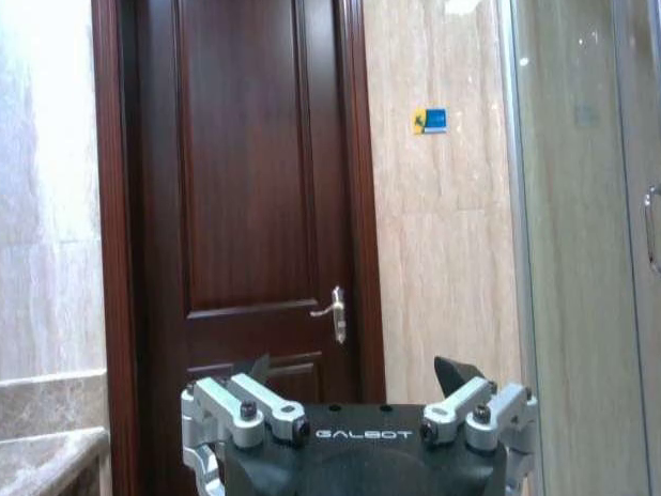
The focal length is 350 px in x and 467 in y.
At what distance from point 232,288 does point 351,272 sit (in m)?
0.395

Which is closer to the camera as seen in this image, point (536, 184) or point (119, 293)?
point (119, 293)

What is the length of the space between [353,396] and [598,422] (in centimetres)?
69.5

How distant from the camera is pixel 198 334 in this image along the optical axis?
1.120 metres

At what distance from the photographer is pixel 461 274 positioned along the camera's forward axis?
1.162 meters

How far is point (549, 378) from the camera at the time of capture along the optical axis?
42.97 inches

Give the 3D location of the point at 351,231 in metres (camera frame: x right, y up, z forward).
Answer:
(0.071, 0.042, 1.155)

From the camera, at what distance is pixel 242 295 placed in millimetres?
1150

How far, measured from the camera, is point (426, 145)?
3.848ft

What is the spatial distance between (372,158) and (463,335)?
53.3 cm

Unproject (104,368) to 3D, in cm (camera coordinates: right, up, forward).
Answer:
(-63.8, -25.5, 98.7)

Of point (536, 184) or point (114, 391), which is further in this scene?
point (536, 184)

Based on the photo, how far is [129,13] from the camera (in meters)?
1.104

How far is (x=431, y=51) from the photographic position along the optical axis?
119.7 centimetres

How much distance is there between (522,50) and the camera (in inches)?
46.52

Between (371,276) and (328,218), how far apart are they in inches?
8.86

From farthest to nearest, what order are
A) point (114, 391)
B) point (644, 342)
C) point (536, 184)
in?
1. point (536, 184)
2. point (114, 391)
3. point (644, 342)

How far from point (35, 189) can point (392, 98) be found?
3.565 feet

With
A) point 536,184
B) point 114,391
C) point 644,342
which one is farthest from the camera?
point 536,184

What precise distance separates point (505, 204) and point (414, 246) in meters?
0.356

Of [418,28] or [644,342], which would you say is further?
[418,28]

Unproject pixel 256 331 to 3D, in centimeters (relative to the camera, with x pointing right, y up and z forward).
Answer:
(-24.3, -20.6, 114.8)

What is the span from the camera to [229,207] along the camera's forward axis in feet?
3.815
